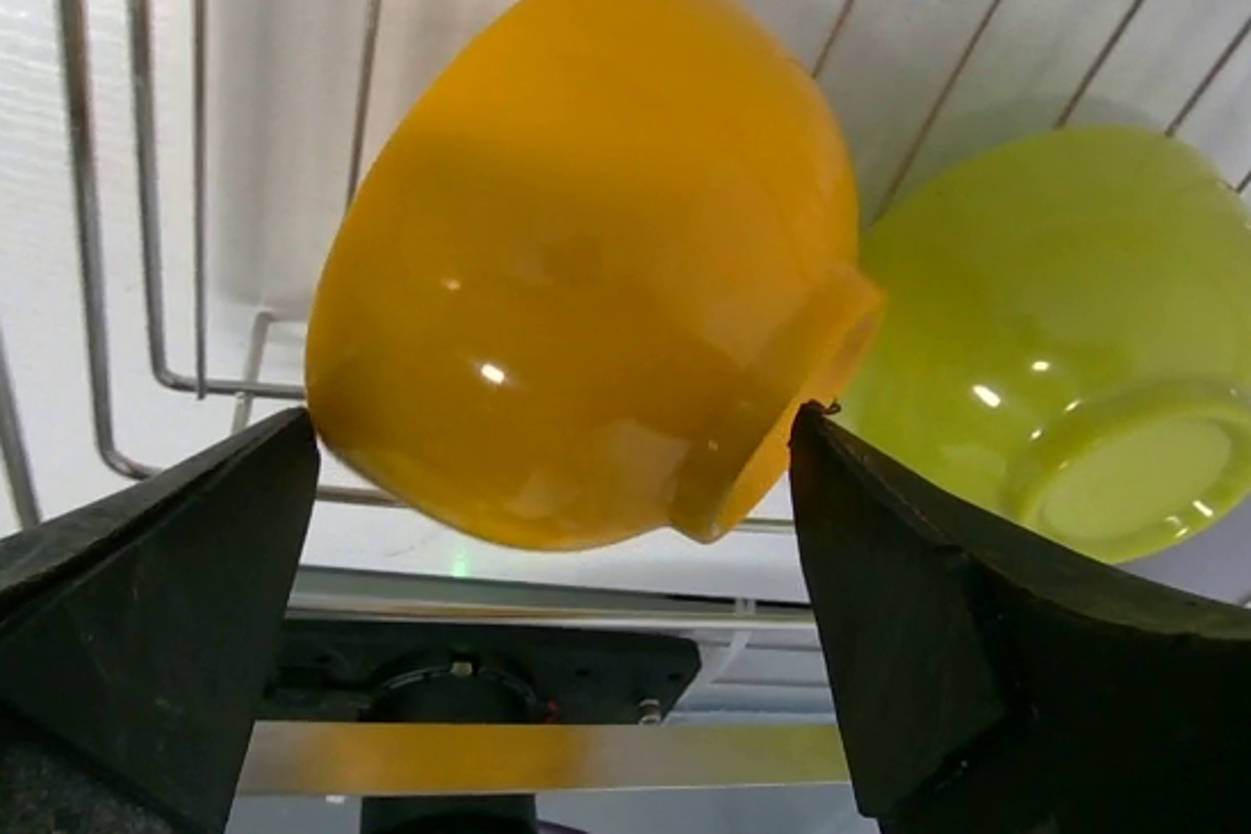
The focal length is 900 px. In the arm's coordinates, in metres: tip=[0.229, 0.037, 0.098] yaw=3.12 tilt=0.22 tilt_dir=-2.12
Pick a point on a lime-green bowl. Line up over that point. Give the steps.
Lime-green bowl: pixel (1076, 365)
Spot straight below the gripper: (548, 432)
Error right in the picture ~ 0.106 m
Error up in the picture ~ -0.011 m, ignoring height (the point only appears above the landing spot because of the viewpoint)
Picture right, in the arm's axes = (cos(yaw), sin(yaw)) = (cos(3.12), sin(3.12)) = (-1.000, 0.022)
Picture up, in the arm's axes = (-sin(yaw), cos(yaw)) = (-0.022, -1.000)
Move = error right * picture right + error up * picture up = 0.106 * (-1.000, 0.022) + (-0.011) * (-0.022, -1.000) = (-0.106, 0.013) m
Target = tip + move = (0.229, 0.037) + (-0.106, 0.013) = (0.123, 0.050) m
Distance to move = sqrt((-0.106)**2 + 0.013**2) = 0.107 m
Lined up before the move (within 0.02 m)? 0.107 >= 0.02, so no
